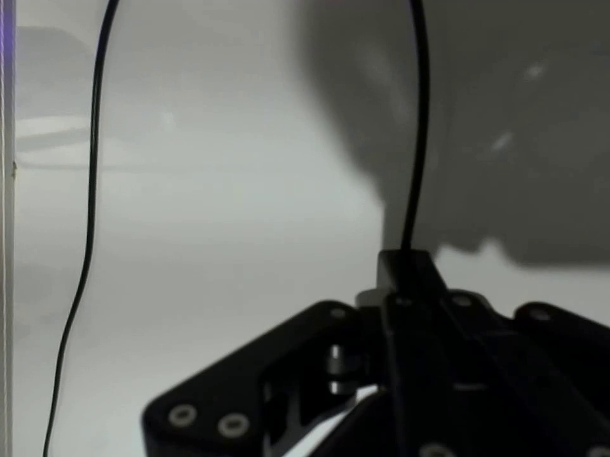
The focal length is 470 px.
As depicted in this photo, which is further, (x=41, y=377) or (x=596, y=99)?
(x=41, y=377)

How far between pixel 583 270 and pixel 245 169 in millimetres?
147

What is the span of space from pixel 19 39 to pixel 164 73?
0.415 ft

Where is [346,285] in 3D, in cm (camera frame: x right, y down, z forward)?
(1.9, 2.6, 21.1)

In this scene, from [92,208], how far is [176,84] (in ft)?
0.392

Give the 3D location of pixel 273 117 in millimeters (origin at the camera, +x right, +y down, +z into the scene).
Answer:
(-14, -49, 206)

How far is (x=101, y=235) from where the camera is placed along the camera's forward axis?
0.310 m

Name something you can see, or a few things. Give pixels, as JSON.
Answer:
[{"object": "cord", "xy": [420, 126]}]

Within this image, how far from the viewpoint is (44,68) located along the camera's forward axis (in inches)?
11.35

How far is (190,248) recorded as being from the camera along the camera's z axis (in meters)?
0.264

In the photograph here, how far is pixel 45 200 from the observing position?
33.6cm

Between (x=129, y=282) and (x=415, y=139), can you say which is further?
(x=129, y=282)

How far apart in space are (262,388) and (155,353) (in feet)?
0.814

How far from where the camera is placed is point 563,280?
0.157m

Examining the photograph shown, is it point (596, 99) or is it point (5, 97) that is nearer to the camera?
point (596, 99)

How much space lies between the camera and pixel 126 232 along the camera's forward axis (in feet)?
0.963

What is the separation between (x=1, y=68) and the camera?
316 millimetres

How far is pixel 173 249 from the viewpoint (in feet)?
0.896
